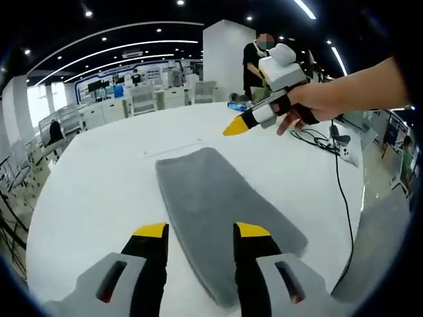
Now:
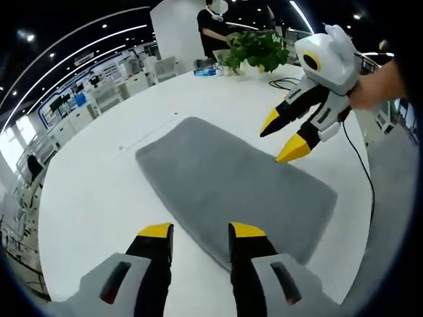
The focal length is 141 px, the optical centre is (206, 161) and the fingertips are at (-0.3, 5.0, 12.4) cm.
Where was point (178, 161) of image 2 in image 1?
[190, 182]
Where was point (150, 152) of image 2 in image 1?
[168, 165]
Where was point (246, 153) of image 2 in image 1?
[245, 192]
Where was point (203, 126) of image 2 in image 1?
[219, 159]
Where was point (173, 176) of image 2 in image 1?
[181, 191]
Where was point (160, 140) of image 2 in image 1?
[180, 159]
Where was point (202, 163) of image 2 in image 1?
[207, 189]
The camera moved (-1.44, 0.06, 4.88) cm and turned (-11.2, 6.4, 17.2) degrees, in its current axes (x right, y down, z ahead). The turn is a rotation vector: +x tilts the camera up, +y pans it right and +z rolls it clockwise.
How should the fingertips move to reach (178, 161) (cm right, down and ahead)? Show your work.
Same point in image 1: (190, 182)
Lens distortion: small
Corrected for the turn = (190, 182) rotated by (11.2, -6.4, -17.2) degrees = (177, 161)
Parallax in x = 177 - 178 = -1 px, too small to triangulate
Depth by eye ≈ 25.9 cm
Right of the camera ≈ -5.4 cm
Down from the camera ≈ 0.1 cm
Offset = (right, down, depth) - fingertips = (-5.4, 0.1, 25.9) - (-0.3, 5.0, 12.4) = (-5.1, -4.9, 13.5) cm
Between the fingers? no
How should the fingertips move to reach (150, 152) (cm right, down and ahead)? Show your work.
Same point in image 1: (168, 165)
Lens distortion: small
Corrected for the turn = (168, 165) rotated by (11.2, -6.4, -17.2) degrees = (149, 151)
Parallax in x = 149 - 150 = -1 px, too small to triangulate
Depth by eye ≈ 27.9 cm
Right of the camera ≈ -11.9 cm
Down from the camera ≈ -1.9 cm
Offset = (right, down, depth) - fingertips = (-11.9, -1.9, 27.9) - (-0.3, 5.0, 12.4) = (-11.6, -6.9, 15.5) cm
Between the fingers? no
